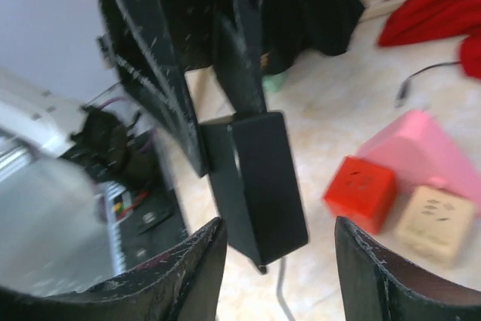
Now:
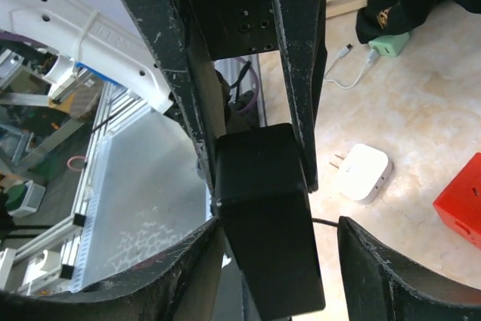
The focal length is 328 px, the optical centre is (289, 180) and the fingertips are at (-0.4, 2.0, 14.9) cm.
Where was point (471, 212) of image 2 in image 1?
[349, 199]
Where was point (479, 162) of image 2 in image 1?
[348, 162]
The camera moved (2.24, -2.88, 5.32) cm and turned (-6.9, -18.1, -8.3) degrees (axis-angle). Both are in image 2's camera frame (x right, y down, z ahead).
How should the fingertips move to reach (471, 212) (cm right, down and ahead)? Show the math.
Same point in image 1: (349, 199)
Lens distortion: small
With the camera's turn undone = (349, 199) rotated by (6.9, 18.1, 8.3) degrees = (465, 177)
Shift in y = 177 - 212 = -35 px
Pixels from centre = 177 - 180 = -3 px
Depth = (focal length * move down - pixels from centre * move ahead) / shift = (328 * (-2.88) - (-3) * 5.32) / (-35) = (-944.64 - (-15.96)) / (-35) = -928.68 / (-35) = 26.5 cm
Right of the camera = (x - centre x) * depth / focal length = (471 - 289) * 26.5 / 328 = 14.7 cm
Down from the camera = (y - centre y) * depth / focal length = (212 - 180) * 26.5 / 328 = 2.6 cm
From the fingertips = (right, down, depth) - fingertips = (14.7, 2.6, 26.5) - (-0.4, 2.0, 14.9) = (15.1, 0.6, 11.6) cm
Between the fingers? no
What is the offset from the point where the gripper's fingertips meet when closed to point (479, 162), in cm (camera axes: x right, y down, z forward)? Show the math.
Same point in image 1: (348, 162)
Lens distortion: small
With the camera's turn undone = (348, 162) rotated by (6.9, 18.1, 8.3) degrees = (473, 135)
Shift in y = 135 - 162 = -27 px
Pixels from centre = 135 - 180 = -45 px
Depth = (focal length * move down - pixels from centre * move ahead) / shift = (328 * (-2.88) - (-45) * 5.32) / (-27) = (-944.64 - (-239.4)) / (-27) = -705.24 / (-27) = 26.1 cm
Right of the camera: about 15.3 cm
Down from the camera: about -1.4 cm
From the fingertips = (right, down, depth) - fingertips = (15.3, -1.4, 26.1) - (-0.4, 2.0, 14.9) = (15.7, -3.4, 11.2) cm
Between the fingers? no
